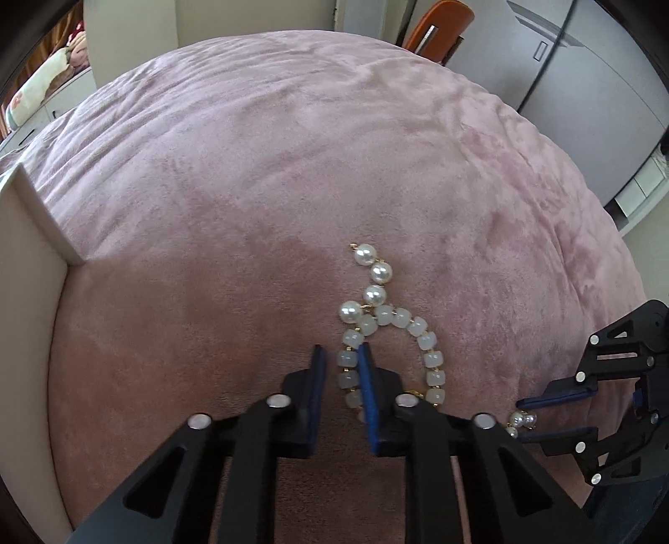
**Which sits further from the lens, pixel 429,332 or pixel 266,95?
A: pixel 429,332 B: pixel 266,95**
B: pixel 266,95

**I'd like the distance from the camera to pixel 386,228.
A: 2.1in B: 4.2in C: 2.9in D: 6.0in**
D: 6.0in

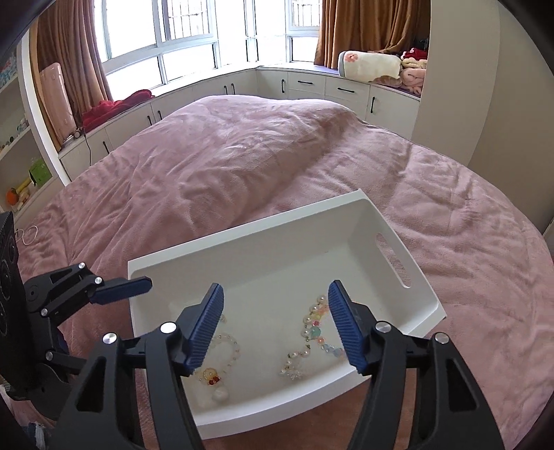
**Which sits further from the lens, pixel 407,161 or pixel 403,260?
A: pixel 407,161 B: pixel 403,260**
A: pixel 407,161

**I'd like the distance from the camera to pixel 284,359.
A: 18.7in B: 1.9in C: 4.1in D: 8.8in**
D: 8.8in

